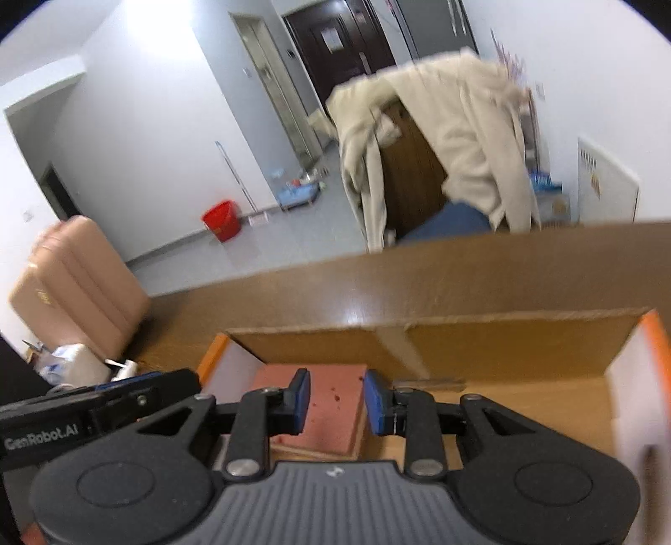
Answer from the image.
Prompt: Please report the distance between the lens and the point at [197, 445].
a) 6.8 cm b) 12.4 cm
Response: a) 6.8 cm

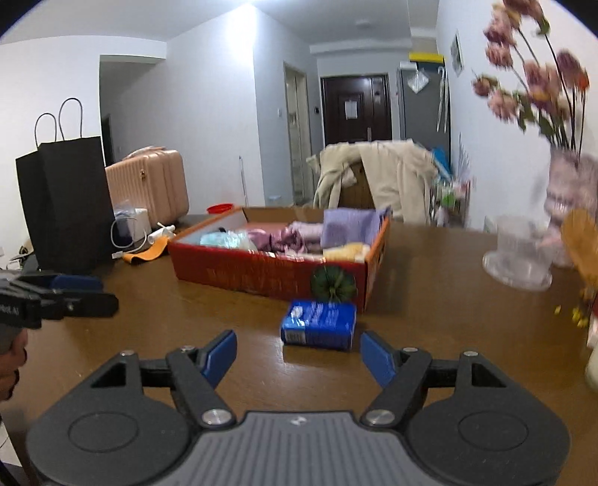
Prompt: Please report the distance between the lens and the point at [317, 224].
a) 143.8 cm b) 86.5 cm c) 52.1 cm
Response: c) 52.1 cm

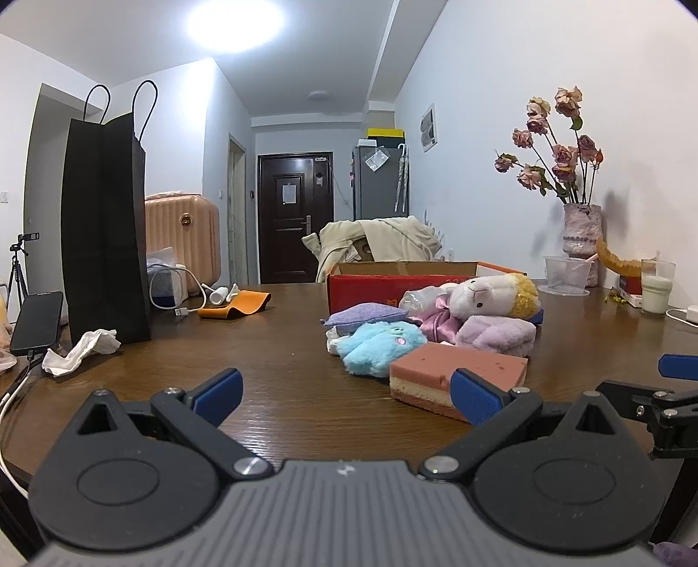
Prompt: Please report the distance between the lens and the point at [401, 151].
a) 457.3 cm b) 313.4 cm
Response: b) 313.4 cm

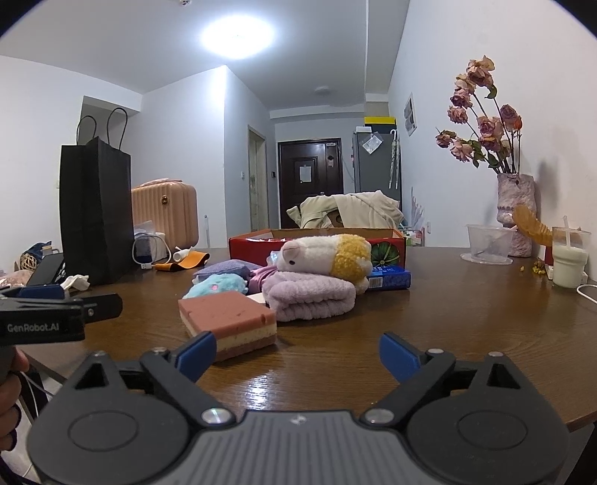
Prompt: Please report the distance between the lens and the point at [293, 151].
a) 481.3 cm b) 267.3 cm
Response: a) 481.3 cm

